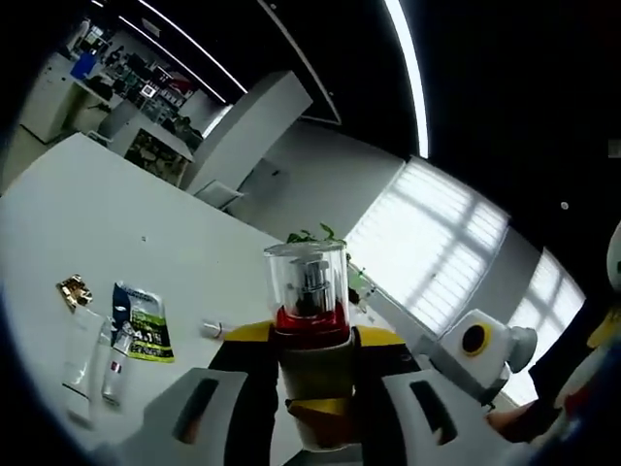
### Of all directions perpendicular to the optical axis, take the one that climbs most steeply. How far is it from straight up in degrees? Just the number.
4

